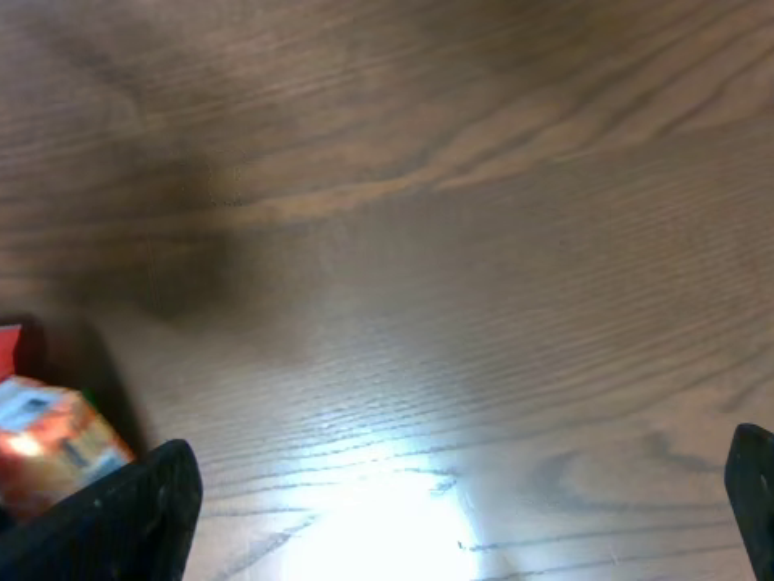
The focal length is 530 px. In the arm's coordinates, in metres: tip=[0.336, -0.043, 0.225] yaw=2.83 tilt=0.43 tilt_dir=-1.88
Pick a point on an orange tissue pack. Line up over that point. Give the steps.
Orange tissue pack: at (39, 443)
Spot straight below the gripper: (454, 345)
Gap right in the image ≈ -0.152 m
Gap up in the image ≈ -0.023 m
Image right, in the arm's axes = (cos(yaw), sin(yaw)) = (cos(2.83), sin(2.83)) = (-0.952, 0.307)
Image up, in the arm's axes = (-sin(yaw), cos(yaw)) = (-0.307, -0.952)
Move = gap right × image right + gap up × image up = -0.152 × (-0.952, 0.307) + (-0.023) × (-0.307, -0.952) = (0.152, -0.025) m
New position = tip + move = (0.336, -0.043) + (0.152, -0.025) = (0.488, -0.068) m
Distance to move = √(0.152² + (-0.025)²) = 0.154 m
Lined up before moving (within 0.02 m)? 0.154 ≥ 0.02, so no
